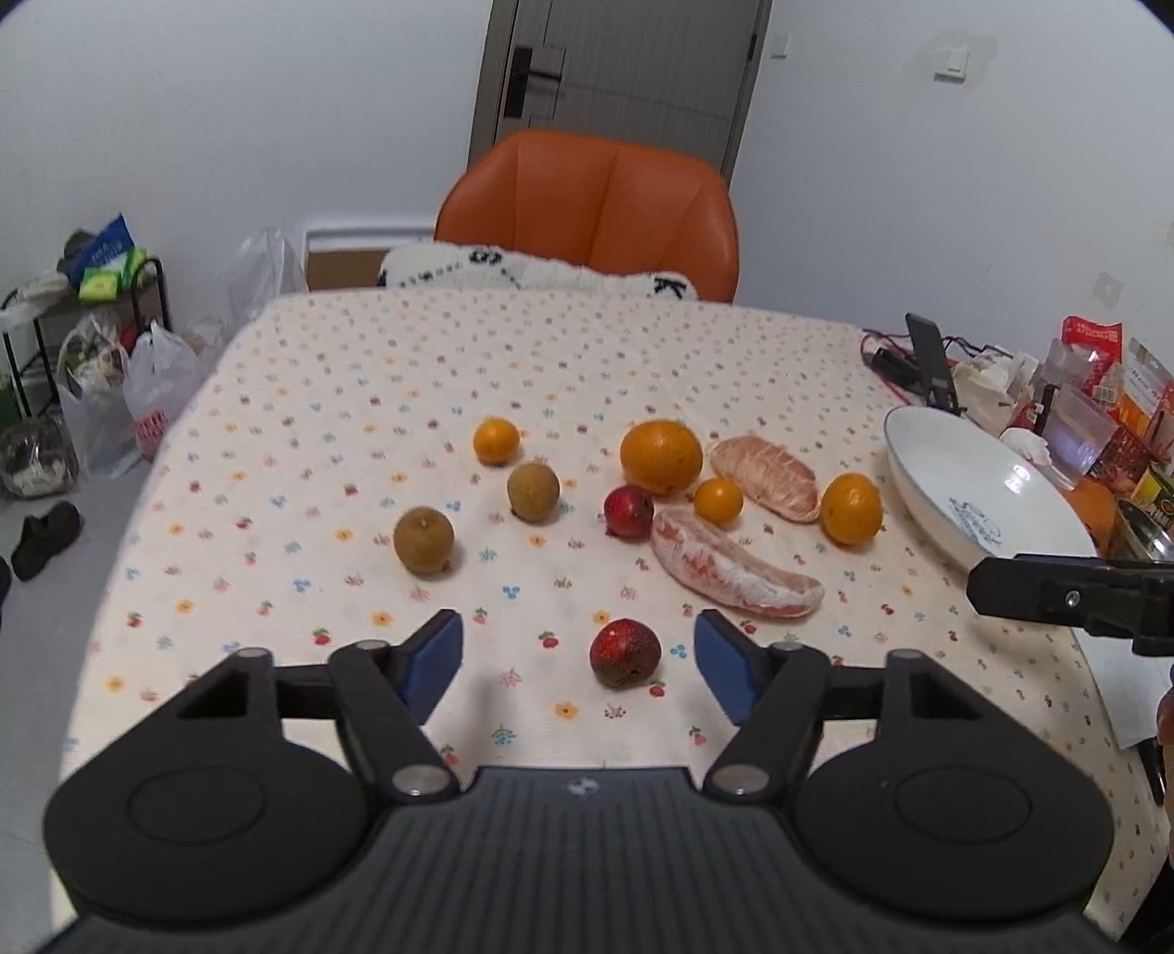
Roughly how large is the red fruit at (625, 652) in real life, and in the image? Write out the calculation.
True size: about 2.7 cm
Opposite edges: (607, 687), (642, 623)
Apparent size = sqrt((642 - 607)^2 + (687 - 623)^2) = 73 px
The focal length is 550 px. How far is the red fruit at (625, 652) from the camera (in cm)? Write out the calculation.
Depth = focal length * true size / apparent size = 550 * 2.7 / 73 = 20.3 cm
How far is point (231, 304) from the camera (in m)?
1.243
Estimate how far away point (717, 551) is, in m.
0.232
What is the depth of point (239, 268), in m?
1.170
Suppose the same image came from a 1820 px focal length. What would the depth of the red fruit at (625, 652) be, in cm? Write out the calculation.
Depth = focal length * true size / apparent size = 1820 * 2.7 / 73 = 67.3 cm
